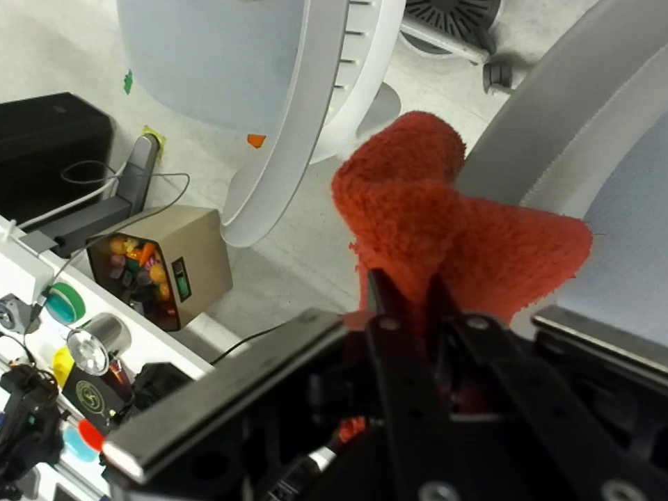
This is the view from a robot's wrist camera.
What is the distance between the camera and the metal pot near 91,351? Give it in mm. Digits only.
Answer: 901
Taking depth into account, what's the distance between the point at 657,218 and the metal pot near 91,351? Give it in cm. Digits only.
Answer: 89.7
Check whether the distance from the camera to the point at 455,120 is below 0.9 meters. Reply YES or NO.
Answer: NO
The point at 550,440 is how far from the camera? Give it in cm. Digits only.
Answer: 8.1
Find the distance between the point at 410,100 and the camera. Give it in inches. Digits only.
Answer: 48.5
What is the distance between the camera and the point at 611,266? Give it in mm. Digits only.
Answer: 679
